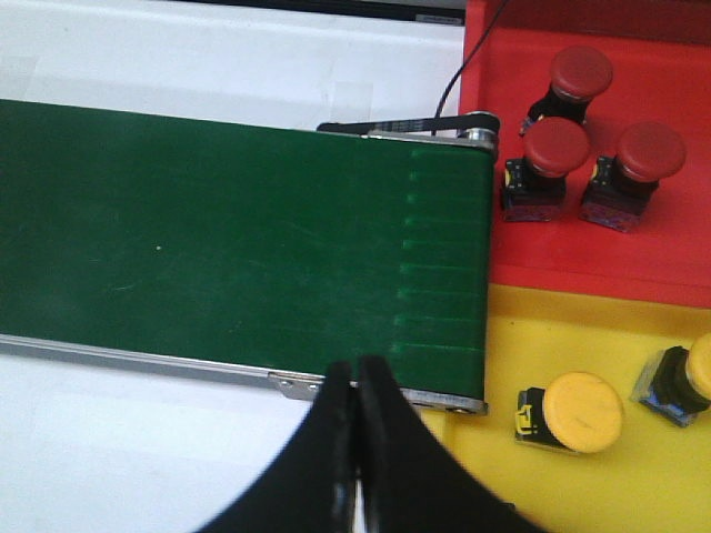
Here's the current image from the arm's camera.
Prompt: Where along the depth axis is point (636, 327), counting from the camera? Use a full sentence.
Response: From the lens, point (636, 327) is about 0.349 metres away.

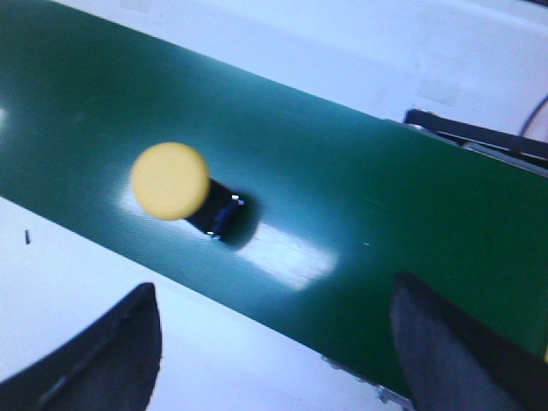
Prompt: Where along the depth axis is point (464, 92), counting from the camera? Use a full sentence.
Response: From the lens, point (464, 92) is about 0.336 metres away.

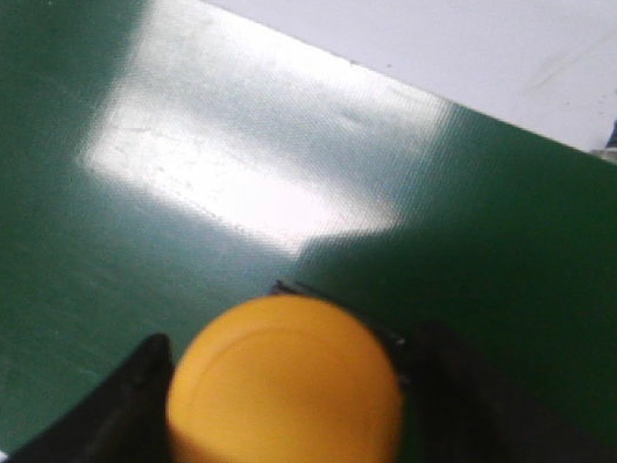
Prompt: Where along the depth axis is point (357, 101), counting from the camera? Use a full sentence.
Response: From the lens, point (357, 101) is about 0.167 metres away.

